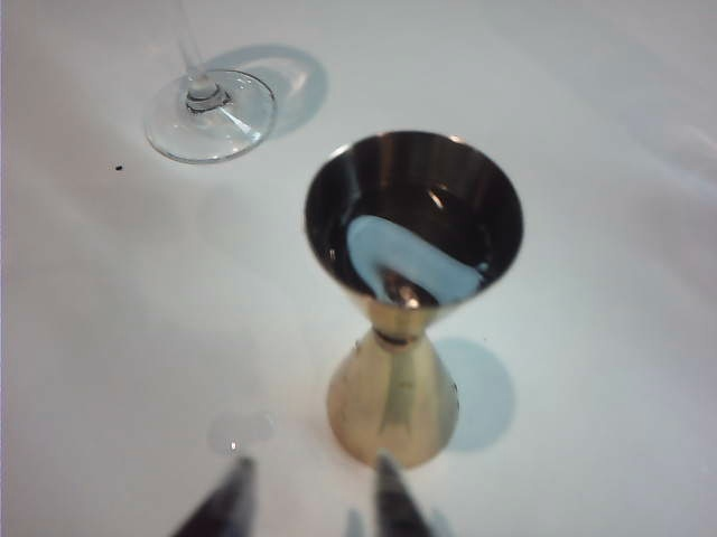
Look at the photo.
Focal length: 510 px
hey which is further back, the surface at (192, 276) or the surface at (418, 509)
surface at (192, 276)
How much is the distance from the surface at (143, 463) to the surface at (192, 276)? Measure in mm. Leave out the unit.
82
Camera distance of the surface at (669, 158)? Measure in mm. Leave out the unit.
268
How far into the scene is the surface at (659, 467), counting from the camera? Measure in mm. Leave out the unit.
189
I'm trying to figure out if the surface at (12, 276) or the surface at (143, 463) is closer to the camera. Which?
surface at (143, 463)
Work out how far the surface at (103, 319) is from the camera's viewpoint. Measure in mm. Leave out the unit.
226
